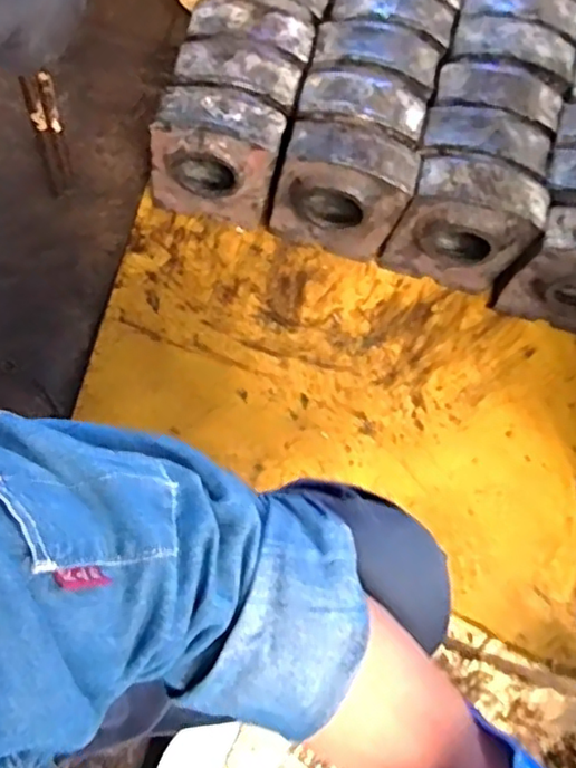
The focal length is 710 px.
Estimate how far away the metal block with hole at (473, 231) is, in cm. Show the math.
Edge pixels: (501, 159), (444, 285)
True span ~ 17.3 cm
Apparent span = sqrt((501 - 444)**2 + (285 - 159)**2) = 138 px
Depth = focal length * true span / apparent span = 710 * 17.3 / 138 = 89.0 cm
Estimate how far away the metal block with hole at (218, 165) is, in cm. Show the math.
Edge pixels: (227, 87), (196, 214)
True span ~ 16.5 cm
Apparent span = sqrt((227 - 196)**2 + (214 - 87)**2) = 131 px
Depth = focal length * true span / apparent span = 710 * 16.5 / 131 = 89.4 cm
